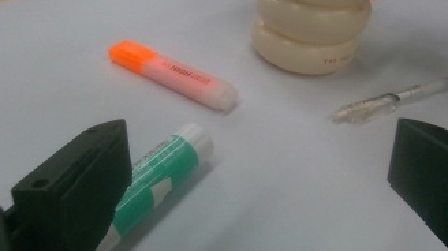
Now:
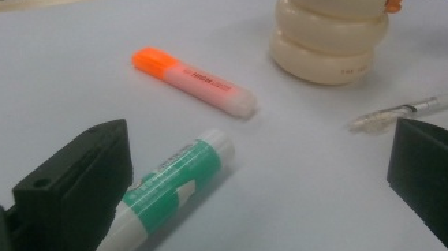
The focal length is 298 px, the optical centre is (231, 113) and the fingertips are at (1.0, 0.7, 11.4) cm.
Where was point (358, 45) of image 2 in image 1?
[341, 34]
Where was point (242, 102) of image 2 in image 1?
[222, 96]
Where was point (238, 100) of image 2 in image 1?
[218, 93]
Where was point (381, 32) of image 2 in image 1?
[364, 19]
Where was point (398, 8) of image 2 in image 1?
out of view
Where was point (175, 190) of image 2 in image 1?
[150, 189]
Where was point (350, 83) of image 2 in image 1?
[333, 73]
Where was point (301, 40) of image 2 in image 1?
[283, 29]
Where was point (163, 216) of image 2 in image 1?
[137, 216]
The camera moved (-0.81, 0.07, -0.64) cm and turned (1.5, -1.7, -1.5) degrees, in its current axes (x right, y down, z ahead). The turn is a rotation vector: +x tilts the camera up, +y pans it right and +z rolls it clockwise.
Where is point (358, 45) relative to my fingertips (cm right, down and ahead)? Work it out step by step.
Same point in image 1: (341, 34)
Lens distortion: small
Without the rotation = (341, 34) rotated by (-1.5, 1.7, 1.5) degrees = (352, 44)
Disparity in x = 352 - 358 = -6 px, too small to triangulate
Depth ≈ 24.6 cm
Right of the camera = (x - centre x) * depth / focal length = (358 - 231) * 24.6 / 298 = 10.5 cm
Down from the camera = (y - centre y) * depth / focal length = (45 - 113) * 24.6 / 298 = -5.6 cm
Offset = (right, down, depth) - fingertips = (10.5, -5.6, 24.6) - (1.0, 0.7, 11.4) = (9.5, -6.3, 13.2) cm
Would closing now pinch that exact spot? no
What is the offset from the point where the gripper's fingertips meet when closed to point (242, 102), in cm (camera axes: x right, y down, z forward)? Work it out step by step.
Same point in image 1: (222, 96)
Lens distortion: small
Without the rotation = (222, 96) rotated by (-1.5, 1.7, 1.5) degrees = (231, 104)
Disparity in x = 231 - 242 = -11 px
Pixels from centre = 231 - 231 = 0 px
Depth = (focal length * move right - pixels from centre * move ahead) / disparity = (298 * (-0.81) - 0 * (-0.64)) / (-11) = (-241.38 - 0) / (-11) = -241.38 / (-11) = 21.9 cm
Right of the camera = (x - centre x) * depth / focal length = (242 - 231) * 21.9 / 298 = 0.8 cm
Down from the camera = (y - centre y) * depth / focal length = (102 - 113) * 21.9 / 298 = -0.8 cm
Offset = (right, down, depth) - fingertips = (0.8, -0.8, 21.9) - (1.0, 0.7, 11.4) = (-0.2, -1.5, 10.5) cm
Would closing now pinch that exact spot? no
